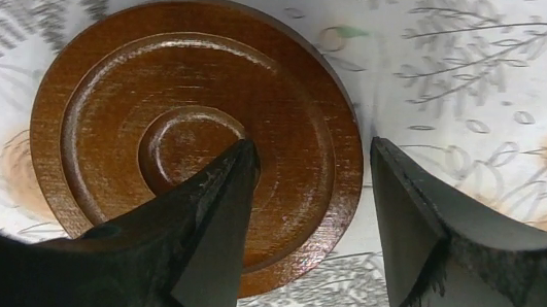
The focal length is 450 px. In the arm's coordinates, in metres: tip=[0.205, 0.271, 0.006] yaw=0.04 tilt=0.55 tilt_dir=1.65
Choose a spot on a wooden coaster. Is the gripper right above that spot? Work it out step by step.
Wooden coaster: pixel (184, 76)
Going straight down, the gripper lands at: (313, 149)
Error right in the image ≈ -0.039 m
Error up in the image ≈ 0.028 m
Image right, in the arm's axes = (cos(yaw), sin(yaw)) = (cos(0.04), sin(0.04)) = (0.999, 0.040)
Image up, in the arm's axes = (-sin(yaw), cos(yaw)) = (-0.040, 0.999)
Move = error right × image right + error up × image up = -0.039 × (0.999, 0.040) + 0.028 × (-0.040, 0.999) = (-0.040, 0.026) m
Target = tip + move = (0.205, 0.271) + (-0.040, 0.026) = (0.165, 0.297) m
Length of the move = √((-0.040)² + 0.026²) = 0.048 m
Lined up (within 0.02 m)? 0.048 ≥ 0.02, so no
